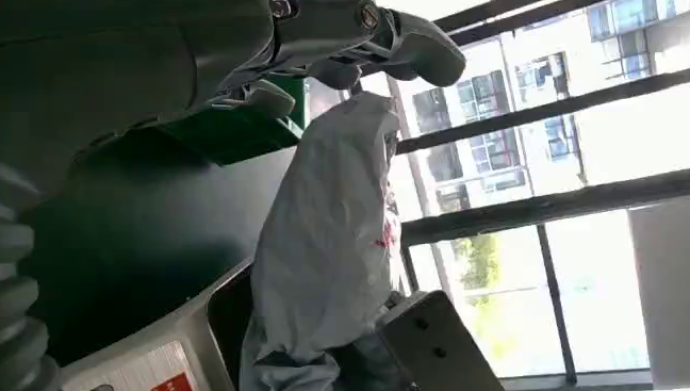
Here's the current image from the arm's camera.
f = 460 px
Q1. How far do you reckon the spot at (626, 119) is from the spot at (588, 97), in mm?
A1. Close to 234 millimeters.

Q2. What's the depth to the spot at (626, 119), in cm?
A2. Around 245.1 centimeters.

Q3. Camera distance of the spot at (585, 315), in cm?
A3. 270.4 centimeters or so.

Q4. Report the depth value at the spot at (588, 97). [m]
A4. 2.493 meters.

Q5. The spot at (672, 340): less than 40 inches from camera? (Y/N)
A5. N.

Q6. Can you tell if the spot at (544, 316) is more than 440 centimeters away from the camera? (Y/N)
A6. N.

